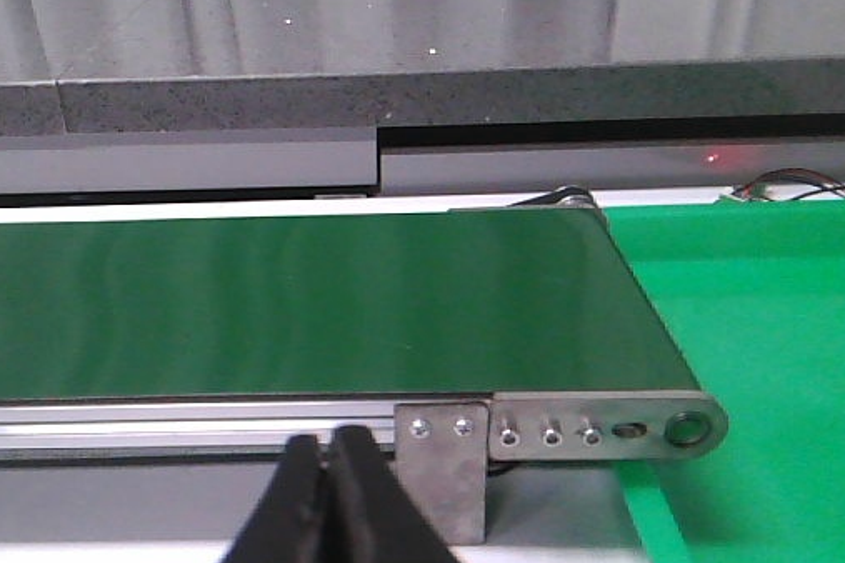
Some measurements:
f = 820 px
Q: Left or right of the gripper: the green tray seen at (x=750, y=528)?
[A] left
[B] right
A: [B]
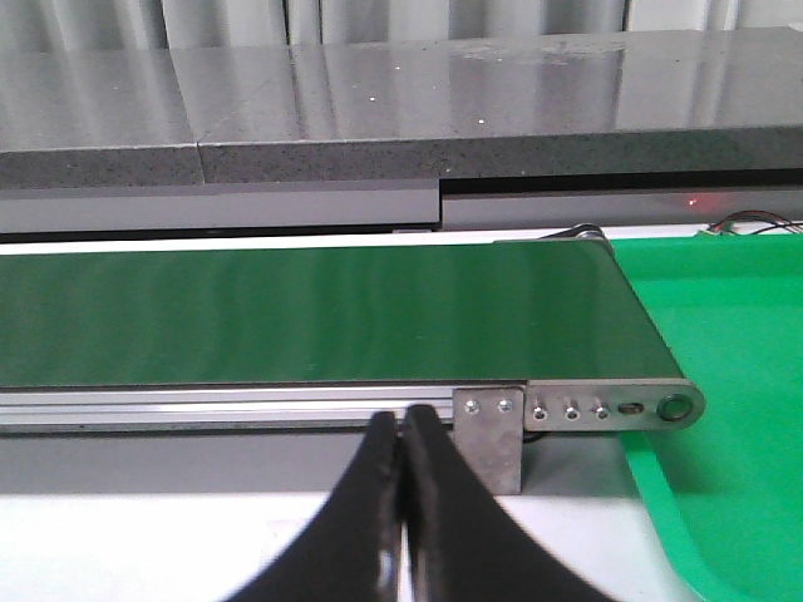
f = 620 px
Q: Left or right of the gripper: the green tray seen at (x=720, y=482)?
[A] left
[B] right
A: [B]
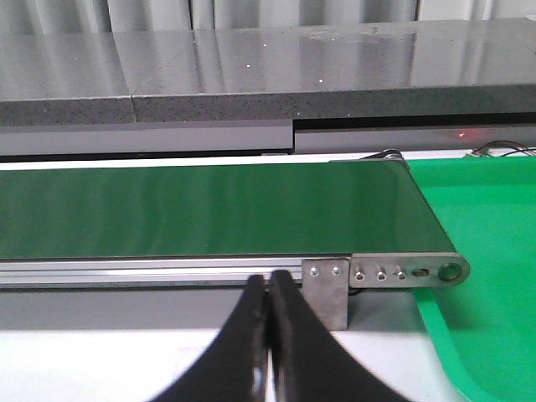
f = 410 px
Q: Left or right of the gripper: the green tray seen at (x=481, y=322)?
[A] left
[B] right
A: [B]
